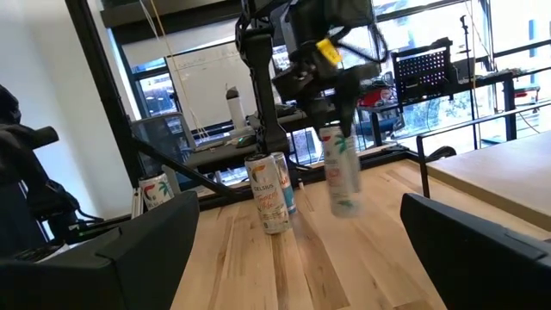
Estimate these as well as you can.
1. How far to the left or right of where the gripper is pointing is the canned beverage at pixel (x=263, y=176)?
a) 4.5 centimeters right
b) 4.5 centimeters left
b) 4.5 centimeters left
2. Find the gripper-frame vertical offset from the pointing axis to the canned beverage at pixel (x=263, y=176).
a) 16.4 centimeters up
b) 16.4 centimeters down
b) 16.4 centimeters down
